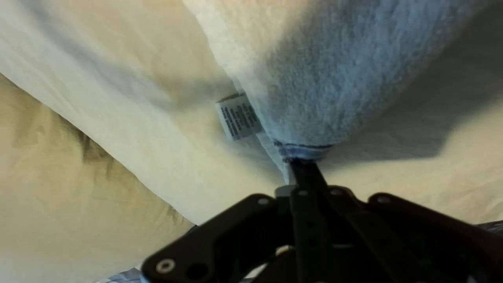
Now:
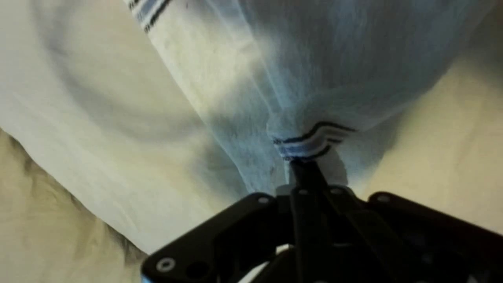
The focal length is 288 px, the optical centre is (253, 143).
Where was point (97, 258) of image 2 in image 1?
[40, 145]
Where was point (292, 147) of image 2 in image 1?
moved
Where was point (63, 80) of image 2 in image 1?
out of view
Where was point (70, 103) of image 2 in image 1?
out of view
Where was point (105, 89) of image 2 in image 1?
out of view
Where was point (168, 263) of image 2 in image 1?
on the gripper
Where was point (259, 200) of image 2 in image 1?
on the gripper
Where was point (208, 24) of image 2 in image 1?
out of view
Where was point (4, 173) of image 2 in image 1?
out of view
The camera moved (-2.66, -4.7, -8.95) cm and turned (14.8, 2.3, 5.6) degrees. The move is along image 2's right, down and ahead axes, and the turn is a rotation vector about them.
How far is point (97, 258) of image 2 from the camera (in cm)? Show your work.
Same point in image 1: (40, 145)
Lens distortion: small
With the camera's turn undone = (40, 145) rotated by (-14.8, -2.3, -5.6) degrees = (16, 246)
Parallax in x = 16 - 97 = -81 px
Pixels from centre = 16 - 253 = -237 px
Depth = (focal length * move right - pixels from centre * move ahead) / parallax = (288 * (-2.66) - (-237) * (-8.95)) / (-81) = (-766.08 - 2121.15) / (-81) = -2887.23 / (-81) = 35.6 cm
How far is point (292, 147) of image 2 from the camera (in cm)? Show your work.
Same point in image 1: it moved, so can't triangulate
Depth by eye ≈ 15.5 cm
